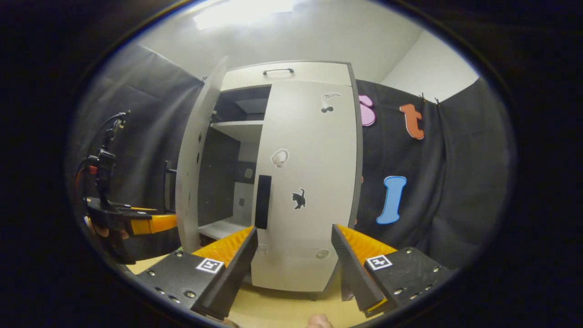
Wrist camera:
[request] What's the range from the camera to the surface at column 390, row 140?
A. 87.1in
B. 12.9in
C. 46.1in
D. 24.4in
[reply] D.
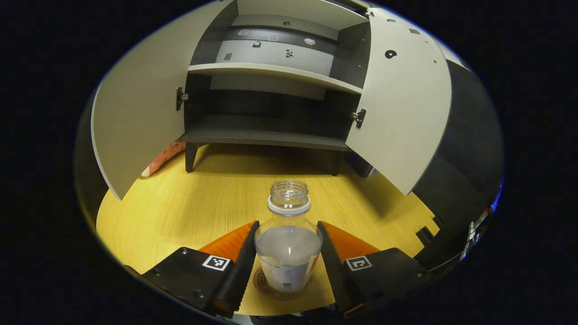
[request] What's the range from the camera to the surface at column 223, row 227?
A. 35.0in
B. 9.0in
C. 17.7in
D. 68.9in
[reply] B.
